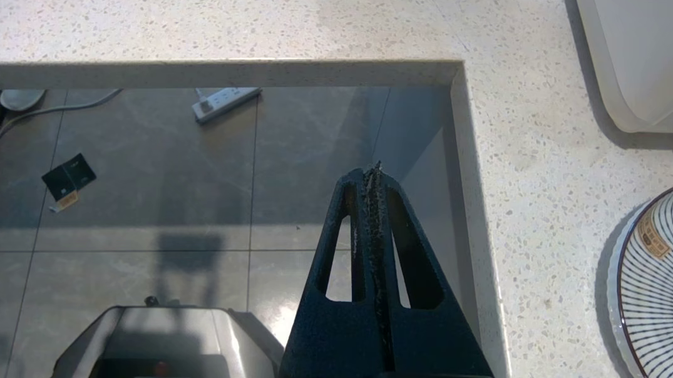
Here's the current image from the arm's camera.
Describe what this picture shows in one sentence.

A dark gripper points over a rectangular opening in a speckled pale countertop, with a grey tiled floor visible below and a striped dish at the right edge.

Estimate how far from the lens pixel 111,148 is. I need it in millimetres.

It's 1208 mm away.

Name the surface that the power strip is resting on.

The grey tiled floor

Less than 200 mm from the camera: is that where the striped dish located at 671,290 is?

no

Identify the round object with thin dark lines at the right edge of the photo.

It is a striped dish with a dark rim.

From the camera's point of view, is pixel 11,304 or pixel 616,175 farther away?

That's pixel 11,304.

